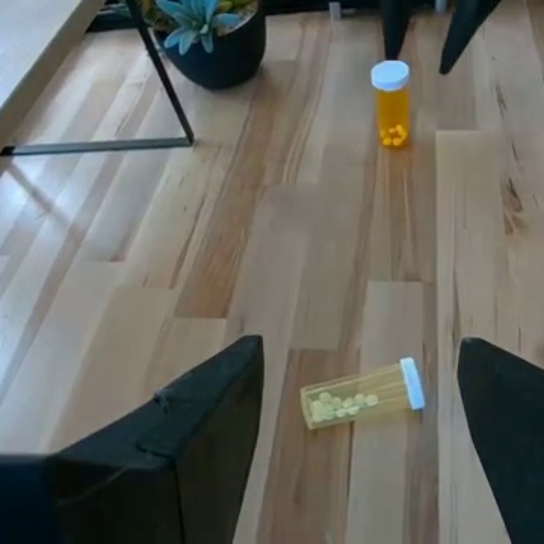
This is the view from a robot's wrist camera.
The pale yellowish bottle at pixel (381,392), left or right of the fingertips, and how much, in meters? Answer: Right by 0.020 meters
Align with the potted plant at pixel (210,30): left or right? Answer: Left
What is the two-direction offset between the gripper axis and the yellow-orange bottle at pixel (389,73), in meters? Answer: Right by 0.033 meters / up by 0.072 meters
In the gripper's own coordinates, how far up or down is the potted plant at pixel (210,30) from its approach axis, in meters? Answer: Up by 0.108 meters
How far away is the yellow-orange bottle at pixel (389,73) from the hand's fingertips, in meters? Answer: 0.286 meters
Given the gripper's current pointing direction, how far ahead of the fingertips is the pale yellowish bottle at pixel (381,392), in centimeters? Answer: 14.1 centimeters
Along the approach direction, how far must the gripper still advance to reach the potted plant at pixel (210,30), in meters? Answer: 0.345 meters
